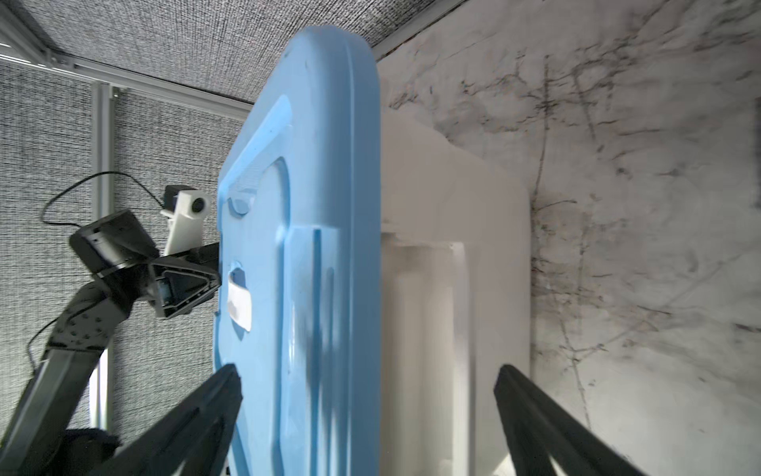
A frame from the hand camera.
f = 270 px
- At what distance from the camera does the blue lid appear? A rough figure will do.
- 0.09 m
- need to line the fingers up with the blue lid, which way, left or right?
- left
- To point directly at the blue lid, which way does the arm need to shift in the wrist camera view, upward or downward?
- up
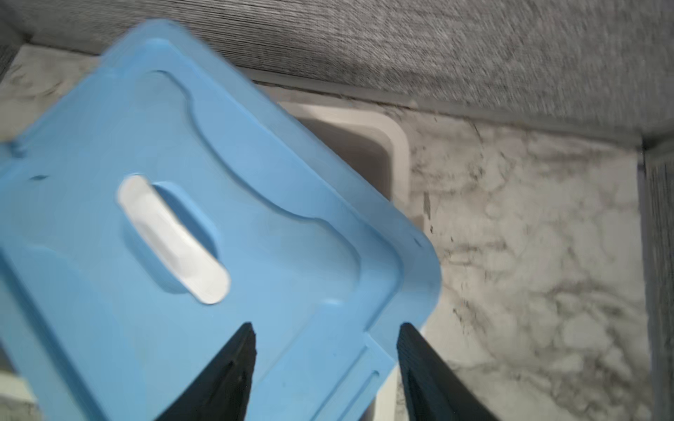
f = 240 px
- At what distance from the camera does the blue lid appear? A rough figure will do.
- 0.16 m
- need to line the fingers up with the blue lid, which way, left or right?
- left
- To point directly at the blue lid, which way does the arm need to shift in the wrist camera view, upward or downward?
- down
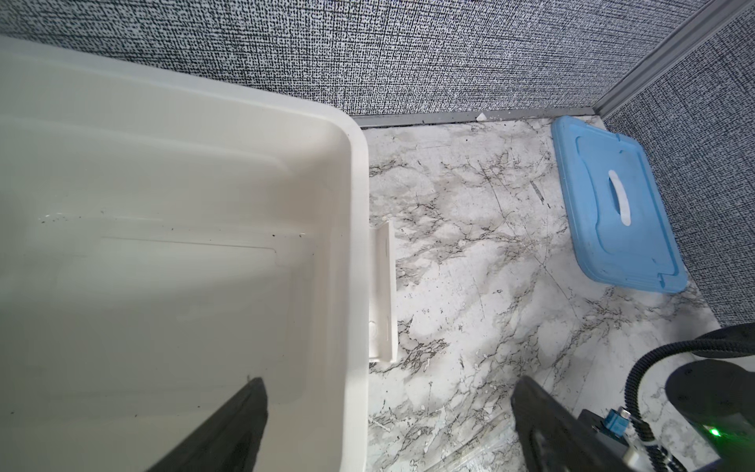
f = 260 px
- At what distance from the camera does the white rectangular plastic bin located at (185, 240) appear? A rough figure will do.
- 0.29 m
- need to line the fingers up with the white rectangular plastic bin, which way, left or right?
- left
